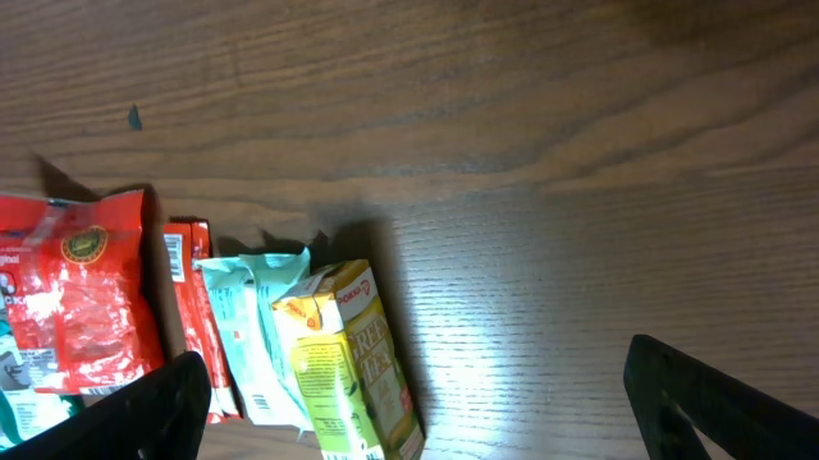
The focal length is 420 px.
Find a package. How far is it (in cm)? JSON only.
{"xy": [337, 339], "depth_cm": 21.0}
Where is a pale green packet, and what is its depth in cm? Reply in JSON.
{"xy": [248, 280], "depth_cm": 25.3}
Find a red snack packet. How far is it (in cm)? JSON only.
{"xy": [186, 237], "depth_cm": 28.1}
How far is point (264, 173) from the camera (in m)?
0.260
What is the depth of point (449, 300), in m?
0.247
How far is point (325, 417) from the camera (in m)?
0.220
